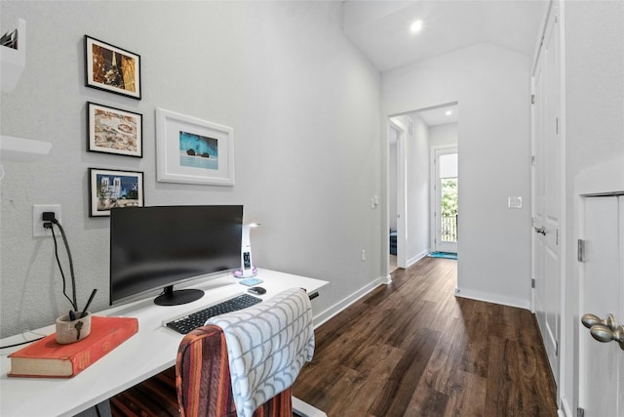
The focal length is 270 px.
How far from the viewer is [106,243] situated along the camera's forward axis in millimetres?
1237

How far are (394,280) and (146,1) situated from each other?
13.0 feet

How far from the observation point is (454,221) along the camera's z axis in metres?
5.92

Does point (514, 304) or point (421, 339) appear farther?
point (514, 304)

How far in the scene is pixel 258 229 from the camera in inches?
77.9

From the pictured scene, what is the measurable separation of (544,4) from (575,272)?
196 cm

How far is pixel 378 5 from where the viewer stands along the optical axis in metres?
2.72

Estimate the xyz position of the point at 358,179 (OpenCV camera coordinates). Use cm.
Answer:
(57, -36, 324)

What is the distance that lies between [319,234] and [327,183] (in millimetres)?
536

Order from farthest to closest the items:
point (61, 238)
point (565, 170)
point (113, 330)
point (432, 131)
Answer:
1. point (432, 131)
2. point (565, 170)
3. point (61, 238)
4. point (113, 330)

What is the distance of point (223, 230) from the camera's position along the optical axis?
1513 mm

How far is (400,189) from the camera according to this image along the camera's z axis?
455 centimetres

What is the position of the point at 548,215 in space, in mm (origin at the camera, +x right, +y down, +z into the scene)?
(1734, 50, 1945)

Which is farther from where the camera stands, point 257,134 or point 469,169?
point 469,169

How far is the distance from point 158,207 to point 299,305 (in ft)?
2.86

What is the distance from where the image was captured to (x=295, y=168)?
7.60 ft

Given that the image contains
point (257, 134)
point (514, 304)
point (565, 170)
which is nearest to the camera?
point (565, 170)

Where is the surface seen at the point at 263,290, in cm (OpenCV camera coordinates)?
(-25, 43, 140)

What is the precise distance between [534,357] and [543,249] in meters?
0.84

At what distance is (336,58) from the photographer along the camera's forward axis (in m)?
2.86

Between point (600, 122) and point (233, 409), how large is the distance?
55.6 inches

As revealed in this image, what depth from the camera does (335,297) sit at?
2795 millimetres

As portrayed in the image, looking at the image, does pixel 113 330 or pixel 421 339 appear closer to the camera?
pixel 113 330
